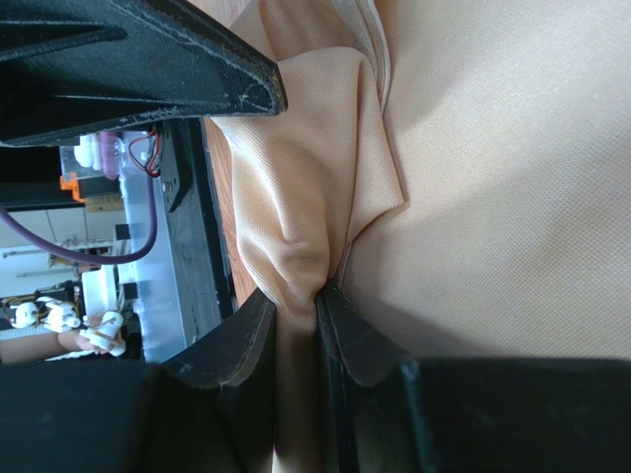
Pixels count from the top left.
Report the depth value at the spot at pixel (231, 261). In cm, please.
26.1 cm

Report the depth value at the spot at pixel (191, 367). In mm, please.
72 mm

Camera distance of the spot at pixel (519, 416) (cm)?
3.2 cm

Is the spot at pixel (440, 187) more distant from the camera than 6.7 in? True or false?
false

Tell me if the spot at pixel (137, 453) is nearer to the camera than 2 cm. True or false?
false

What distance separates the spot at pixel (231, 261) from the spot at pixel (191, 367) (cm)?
19.2 cm

